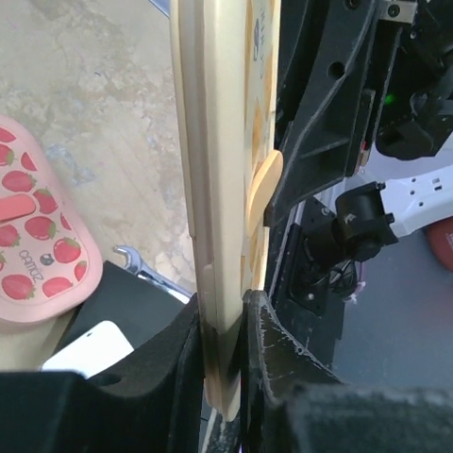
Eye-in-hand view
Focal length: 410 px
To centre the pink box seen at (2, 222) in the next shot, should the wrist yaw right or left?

left

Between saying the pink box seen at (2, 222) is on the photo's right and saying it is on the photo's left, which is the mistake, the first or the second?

the first

